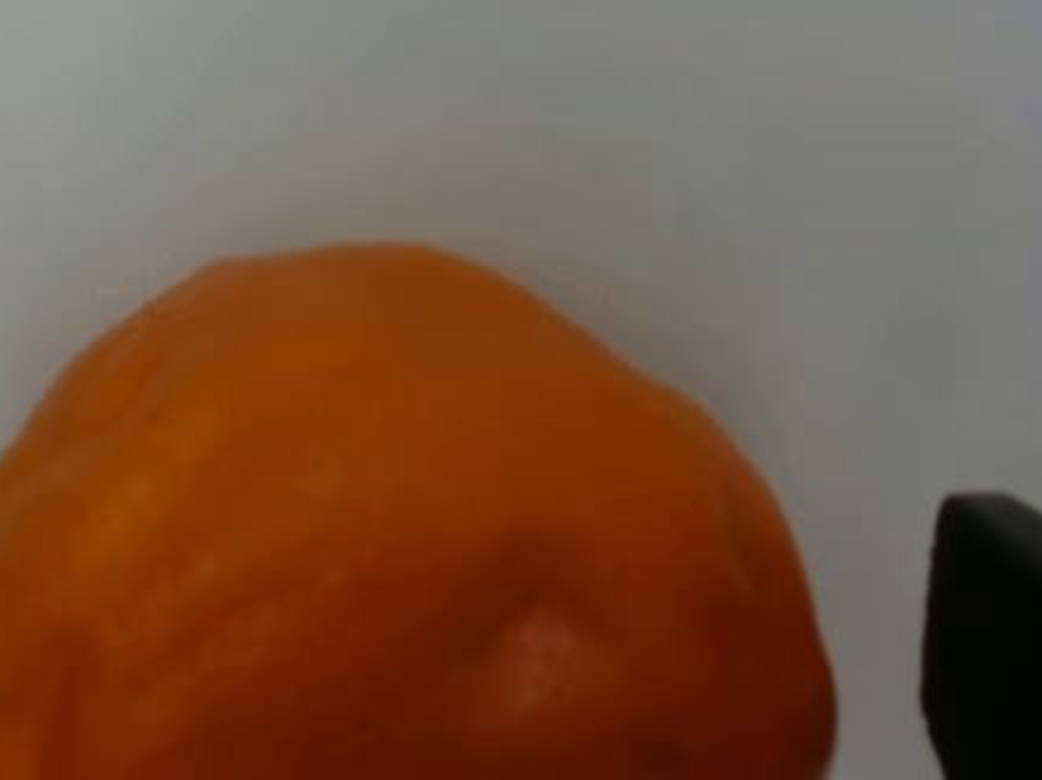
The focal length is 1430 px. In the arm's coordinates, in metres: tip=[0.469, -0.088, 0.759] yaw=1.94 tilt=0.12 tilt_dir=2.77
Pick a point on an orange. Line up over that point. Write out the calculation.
Orange: pixel (372, 521)
Spot straight below the gripper: (400, 587)
Gap right in the picture: about -0.004 m
Gap up in the picture: about 0.018 m
Picture right, in the arm's axes = (cos(yaw), sin(yaw)) = (cos(1.94), sin(1.94)) = (-0.361, 0.933)
Picture up, in the arm's axes = (-sin(yaw), cos(yaw)) = (-0.933, -0.361)
Move = gap right * picture right + gap up * picture up = -0.004 * (-0.361, 0.933) + 0.018 * (-0.933, -0.361) = (-0.015, -0.010) m
Goal = tip + move = (0.469, -0.088) + (-0.015, -0.010) = (0.454, -0.098) m
Distance to move = sqrt((-0.015)^2 + (-0.010)^2) = 0.018 m
Already lined up (within 0.02 m)? 0.018 < 0.02, so yes
